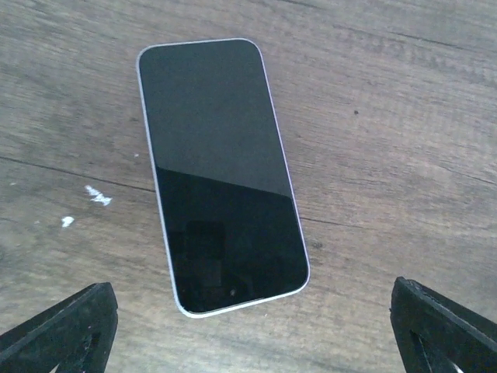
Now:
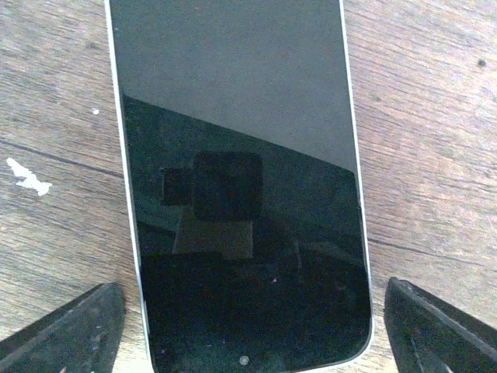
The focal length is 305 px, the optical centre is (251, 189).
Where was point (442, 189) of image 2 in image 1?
[344, 185]
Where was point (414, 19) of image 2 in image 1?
[313, 91]
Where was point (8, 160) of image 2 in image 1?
[86, 186]
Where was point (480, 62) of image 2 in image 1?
[355, 112]
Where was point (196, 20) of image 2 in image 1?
[192, 102]
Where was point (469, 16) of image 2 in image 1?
[345, 88]
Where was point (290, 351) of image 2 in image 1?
[261, 285]
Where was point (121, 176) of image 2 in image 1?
[152, 190]
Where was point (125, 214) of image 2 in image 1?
[156, 213]
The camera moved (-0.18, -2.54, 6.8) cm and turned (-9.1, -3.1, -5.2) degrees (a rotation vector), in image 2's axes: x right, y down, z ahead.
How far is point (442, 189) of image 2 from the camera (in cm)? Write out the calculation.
Match in image 1: (344, 185)
Lens distortion: small
Without the rotation = (344, 185) rotated by (9.1, 3.1, 5.2) degrees = (366, 145)
Shift in x = 366 - 442 = -76 px
Pixels from centre = 366 - 251 = 115 px
Depth = (focal length * move right - pixels from centre * move ahead) / shift = (305 * (-0.18) - 115 * 6.8) / (-76) = (-54.9 - 782) / (-76) = -836.9 / (-76) = 11.0 cm
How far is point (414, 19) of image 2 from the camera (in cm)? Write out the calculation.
Match in image 1: (313, 91)
Lens distortion: small
Without the rotation = (313, 91) rotated by (9.1, 3.1, 5.2) degrees = (347, 40)
Shift in x = 347 - 414 = -67 px
Pixels from centre = 347 - 251 = 96 px
Depth = (focal length * move right - pixels from centre * move ahead) / shift = (305 * (-0.18) - 96 * 6.8) / (-67) = (-54.9 - 652.8) / (-67) = -707.7 / (-67) = 10.6 cm
